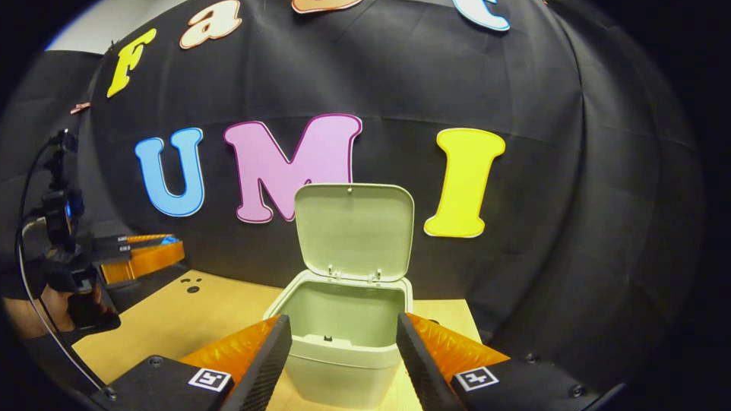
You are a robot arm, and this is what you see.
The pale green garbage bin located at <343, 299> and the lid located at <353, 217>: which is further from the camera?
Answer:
the pale green garbage bin
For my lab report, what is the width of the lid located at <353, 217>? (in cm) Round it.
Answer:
about 19 cm
